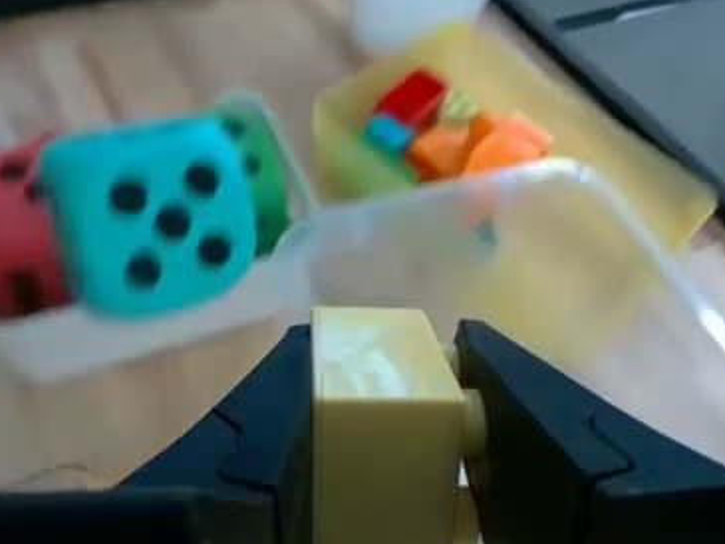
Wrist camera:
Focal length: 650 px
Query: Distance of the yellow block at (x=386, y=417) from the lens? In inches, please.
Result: 3.2 inches.
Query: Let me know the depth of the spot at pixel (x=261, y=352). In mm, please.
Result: 408 millimeters.
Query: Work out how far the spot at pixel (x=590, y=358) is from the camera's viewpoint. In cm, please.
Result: 45.6 centimeters.
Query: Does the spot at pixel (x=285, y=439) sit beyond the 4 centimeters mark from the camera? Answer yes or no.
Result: Yes.
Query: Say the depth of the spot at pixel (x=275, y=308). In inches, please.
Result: 16.0 inches.
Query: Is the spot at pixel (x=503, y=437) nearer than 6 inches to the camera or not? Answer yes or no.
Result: Yes.
